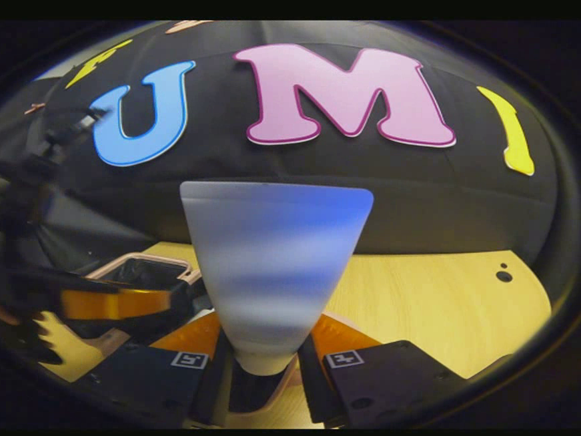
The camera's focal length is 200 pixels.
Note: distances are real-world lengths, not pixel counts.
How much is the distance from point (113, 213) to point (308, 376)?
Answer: 68.9 cm
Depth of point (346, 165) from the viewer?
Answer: 35.7 cm
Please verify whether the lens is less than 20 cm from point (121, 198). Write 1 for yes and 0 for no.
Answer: 0
